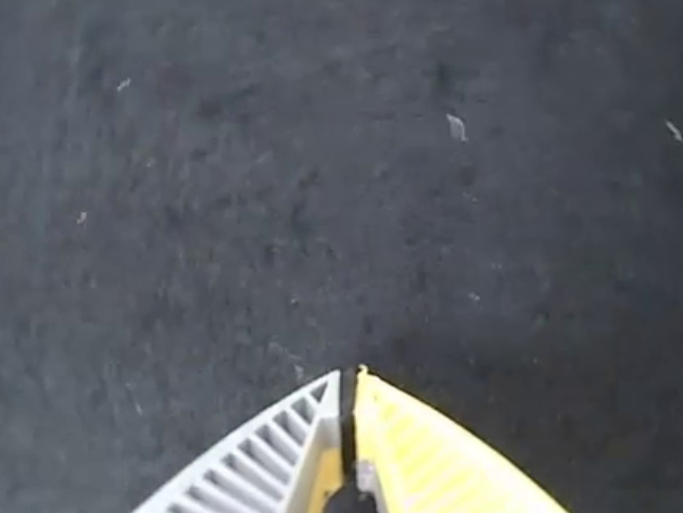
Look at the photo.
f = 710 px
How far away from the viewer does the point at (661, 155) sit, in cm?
14.0 centimeters

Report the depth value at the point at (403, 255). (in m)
0.139 meters

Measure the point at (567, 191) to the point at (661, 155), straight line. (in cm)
2.0 centimeters

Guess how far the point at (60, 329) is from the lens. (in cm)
14.0 centimeters

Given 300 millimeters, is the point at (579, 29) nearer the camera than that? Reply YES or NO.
YES

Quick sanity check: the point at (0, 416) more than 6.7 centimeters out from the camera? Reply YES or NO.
YES

